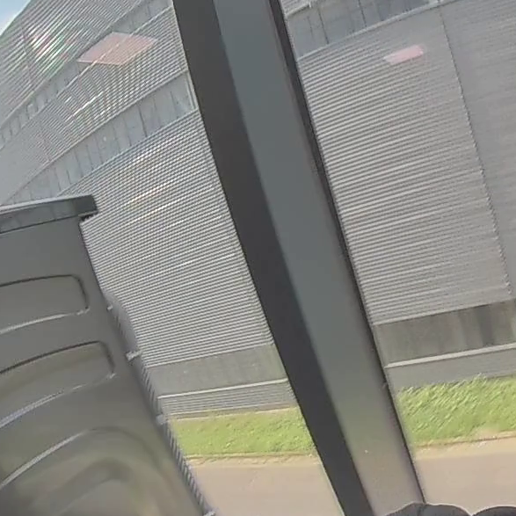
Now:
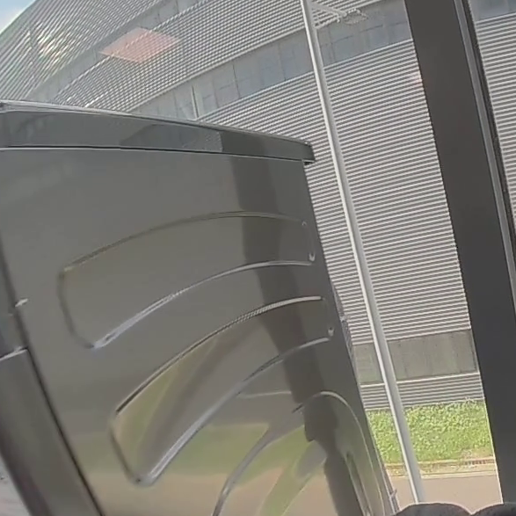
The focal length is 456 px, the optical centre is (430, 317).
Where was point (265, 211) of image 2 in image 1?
[23, 275]
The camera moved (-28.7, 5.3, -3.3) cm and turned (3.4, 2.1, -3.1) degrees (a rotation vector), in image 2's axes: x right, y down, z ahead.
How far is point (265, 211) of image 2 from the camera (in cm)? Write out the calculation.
Same point in image 1: (23, 275)
Lens distortion: too large to triangulate
Depth by eye ~ 40.0 cm
